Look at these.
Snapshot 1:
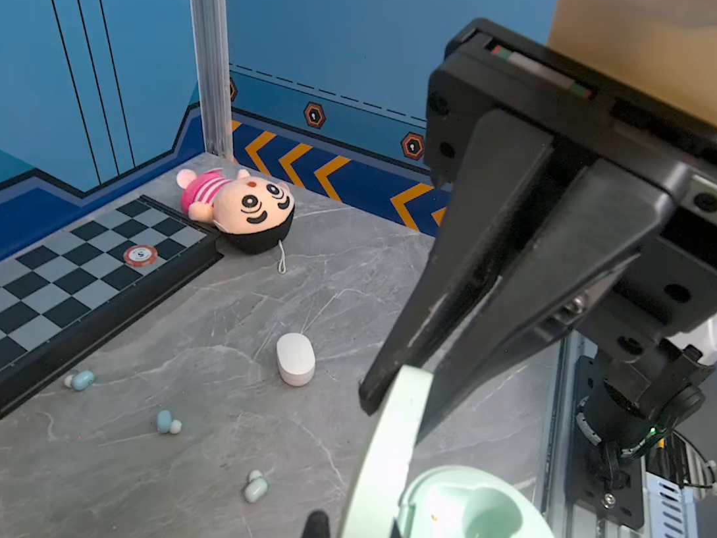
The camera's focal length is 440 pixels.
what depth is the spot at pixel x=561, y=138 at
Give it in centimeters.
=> ~11.8 cm
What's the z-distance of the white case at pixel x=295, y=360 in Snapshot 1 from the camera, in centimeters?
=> ~49.0 cm
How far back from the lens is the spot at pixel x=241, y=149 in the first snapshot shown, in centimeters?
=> ~93.8 cm
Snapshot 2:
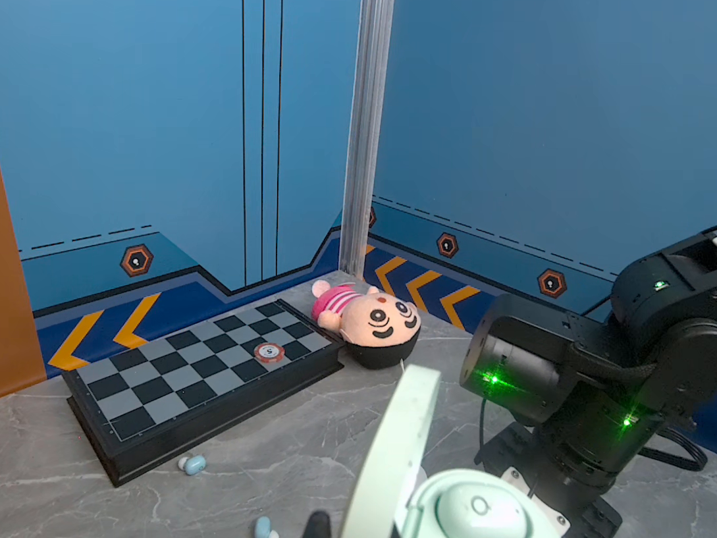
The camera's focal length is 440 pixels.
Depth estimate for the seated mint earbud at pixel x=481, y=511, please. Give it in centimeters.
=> ~10.2 cm
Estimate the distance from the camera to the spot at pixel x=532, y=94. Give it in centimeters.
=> ~68.9 cm
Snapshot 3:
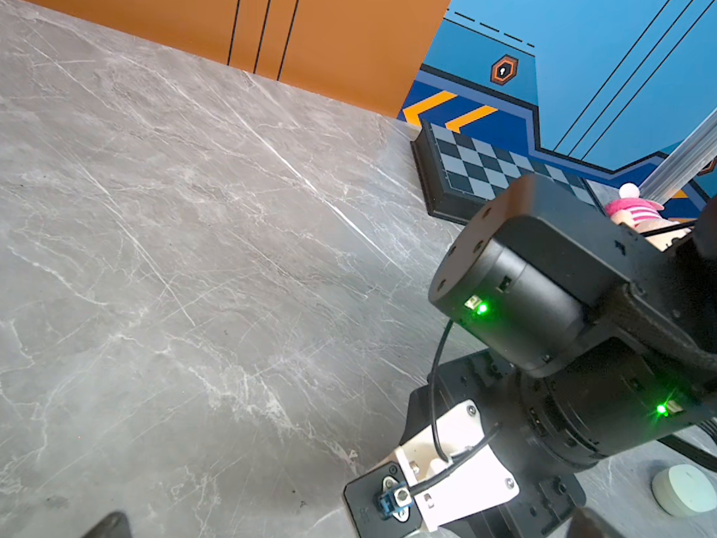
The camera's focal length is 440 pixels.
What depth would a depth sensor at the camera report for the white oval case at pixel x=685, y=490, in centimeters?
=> ~41.5 cm
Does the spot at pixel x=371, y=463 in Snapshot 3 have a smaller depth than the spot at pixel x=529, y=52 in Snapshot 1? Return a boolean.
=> false
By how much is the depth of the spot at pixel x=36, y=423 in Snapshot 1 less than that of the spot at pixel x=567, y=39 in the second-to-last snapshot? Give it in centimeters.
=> 21.9 cm
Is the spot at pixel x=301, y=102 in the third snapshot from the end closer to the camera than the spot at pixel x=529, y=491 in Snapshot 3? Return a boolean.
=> false
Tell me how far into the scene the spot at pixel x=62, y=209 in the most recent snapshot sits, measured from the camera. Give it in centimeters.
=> ~37.3 cm
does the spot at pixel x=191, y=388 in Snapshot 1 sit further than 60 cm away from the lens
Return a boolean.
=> false
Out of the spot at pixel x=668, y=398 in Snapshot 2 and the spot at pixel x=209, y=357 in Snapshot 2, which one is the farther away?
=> the spot at pixel x=209, y=357 in Snapshot 2
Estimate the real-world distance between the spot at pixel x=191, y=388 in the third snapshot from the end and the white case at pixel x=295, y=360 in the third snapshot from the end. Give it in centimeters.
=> ~11.5 cm
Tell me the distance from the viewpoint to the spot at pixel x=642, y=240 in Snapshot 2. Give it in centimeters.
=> ~63.5 cm
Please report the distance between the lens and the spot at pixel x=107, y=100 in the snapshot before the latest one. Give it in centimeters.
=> ~54.3 cm
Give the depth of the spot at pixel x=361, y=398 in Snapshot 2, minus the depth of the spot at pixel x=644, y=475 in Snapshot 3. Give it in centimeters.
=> 14.4 cm
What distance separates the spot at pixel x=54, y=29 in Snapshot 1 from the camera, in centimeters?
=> ~58.8 cm
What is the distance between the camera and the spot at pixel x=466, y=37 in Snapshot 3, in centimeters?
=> ~67.6 cm
